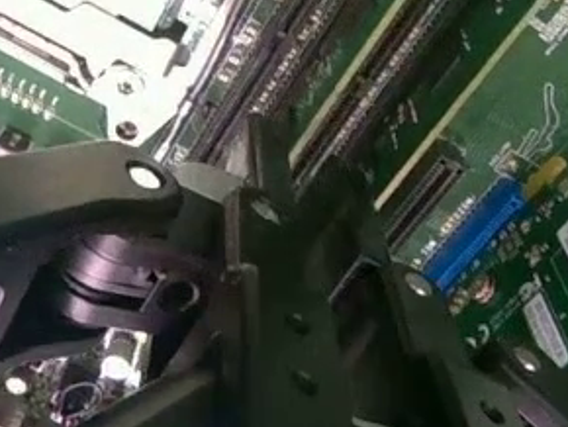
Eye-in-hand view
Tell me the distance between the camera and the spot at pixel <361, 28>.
Measured from the camera, the spot at pixel <361, 28> is 166 millimeters away.
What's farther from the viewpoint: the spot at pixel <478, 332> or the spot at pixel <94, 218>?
Between the spot at pixel <478, 332> and the spot at pixel <94, 218>, the one lying at greater depth is the spot at pixel <478, 332>.
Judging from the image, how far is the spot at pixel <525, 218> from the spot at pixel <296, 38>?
The Euclidean distance from the spot at pixel <525, 218> to the spot at pixel <296, 38> measures 66 millimeters.
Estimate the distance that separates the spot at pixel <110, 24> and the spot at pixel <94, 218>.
The Euclidean distance from the spot at pixel <110, 24> to the spot at pixel <94, 218> measures 77 millimeters.
